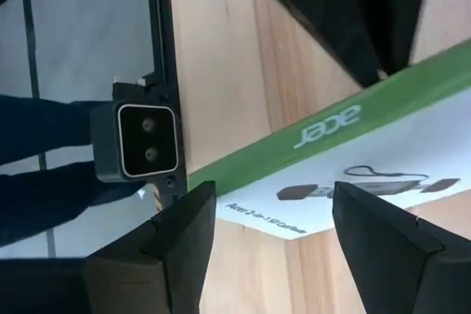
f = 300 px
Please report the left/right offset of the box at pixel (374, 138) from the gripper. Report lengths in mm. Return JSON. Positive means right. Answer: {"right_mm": 23}
